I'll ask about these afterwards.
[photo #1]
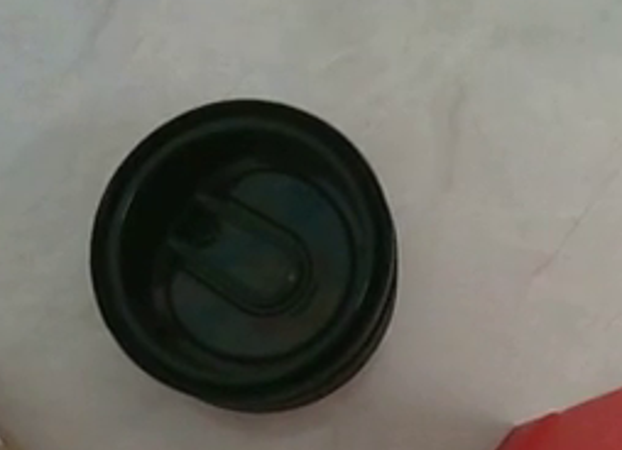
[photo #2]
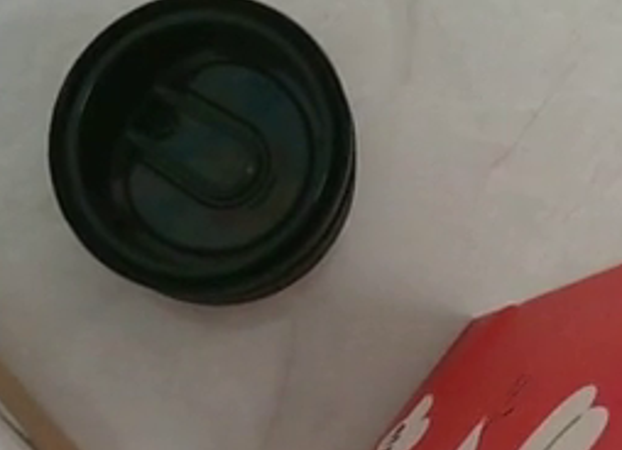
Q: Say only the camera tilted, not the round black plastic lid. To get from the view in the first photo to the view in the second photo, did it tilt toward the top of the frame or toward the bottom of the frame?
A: toward the bottom of the frame
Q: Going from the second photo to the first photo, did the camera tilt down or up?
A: up
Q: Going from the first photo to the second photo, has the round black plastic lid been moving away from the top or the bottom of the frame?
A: the bottom
